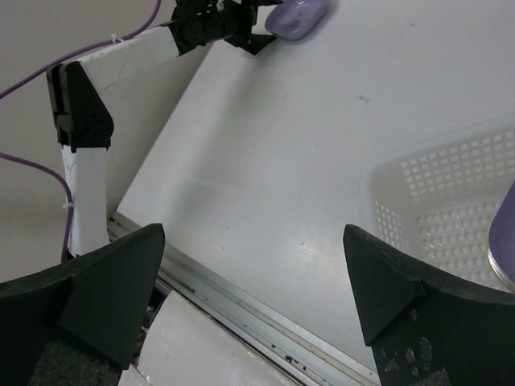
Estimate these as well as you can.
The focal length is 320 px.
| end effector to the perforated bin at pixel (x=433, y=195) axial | 172 mm |
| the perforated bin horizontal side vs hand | right |
